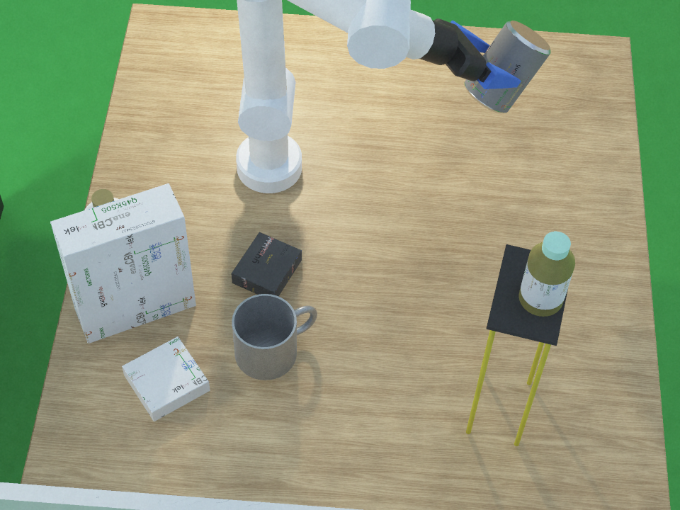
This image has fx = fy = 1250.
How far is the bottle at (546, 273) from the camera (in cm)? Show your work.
Physical span ≈ 5.2 cm
Opposite edges: (525, 267), (570, 280)
Span in the image = √((570 − 525)² + (280 − 267)²) = 47 px
Distance from the camera = focal length × physical span / span in the image = 1250 × 5.2 / 47 = 138.3 cm
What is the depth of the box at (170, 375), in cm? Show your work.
Physical span ≈ 9.0 cm
Opposite edges: (137, 394), (195, 362)
Span in the image = √((195 − 137)² + (394 − 362)²) = 66 px
Distance from the camera = focal length × physical span / span in the image = 1250 × 9.0 / 66 = 170.5 cm
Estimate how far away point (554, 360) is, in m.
1.756
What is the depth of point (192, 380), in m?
1.693
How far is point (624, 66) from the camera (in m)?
2.080
